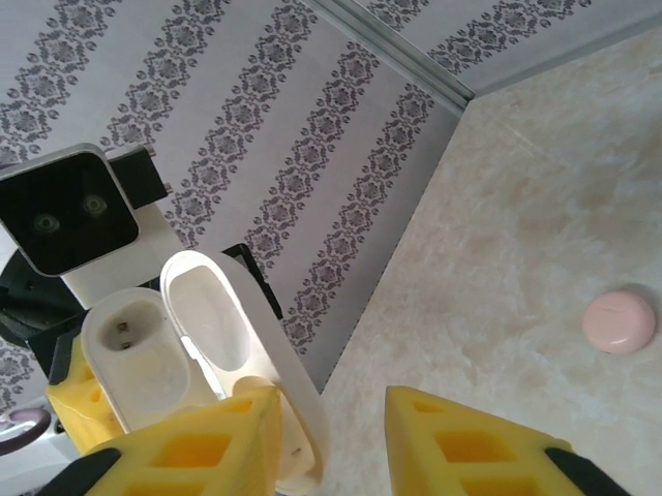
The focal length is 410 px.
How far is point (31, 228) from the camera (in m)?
0.152
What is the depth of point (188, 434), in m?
0.071
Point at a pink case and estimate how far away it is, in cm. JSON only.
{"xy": [619, 319], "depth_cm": 29.9}
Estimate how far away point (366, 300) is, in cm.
80.0
